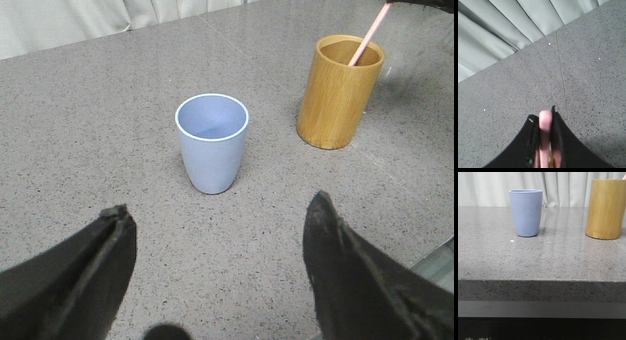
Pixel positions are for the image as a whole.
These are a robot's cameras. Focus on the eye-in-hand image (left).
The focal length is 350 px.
### Between the point at (58, 260) and the point at (289, 218), what's closest to the camera?
The point at (58, 260).

### I'm trying to tell which is farther from the camera, the point at (402, 56) or the thin pale pink chopstick at (368, 36).
The point at (402, 56).

### need distance the point at (388, 244) to the thin pale pink chopstick at (368, 36)
Approx. 9.8in.

### Estimate the camera's range to the point at (251, 148).
Approx. 19.1in.

